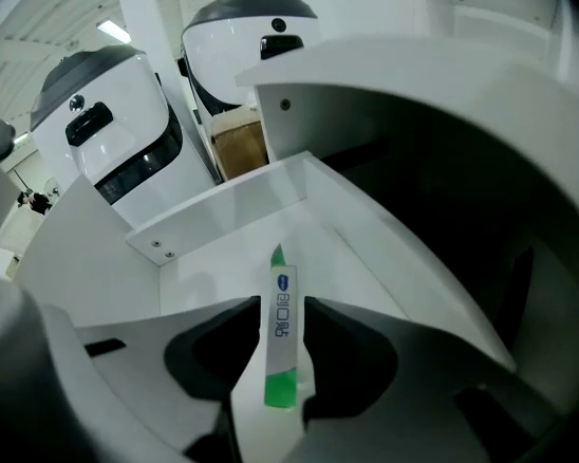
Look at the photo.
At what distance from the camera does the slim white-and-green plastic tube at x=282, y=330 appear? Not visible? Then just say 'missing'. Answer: about 9.3 cm
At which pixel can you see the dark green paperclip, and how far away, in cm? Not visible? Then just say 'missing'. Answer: missing
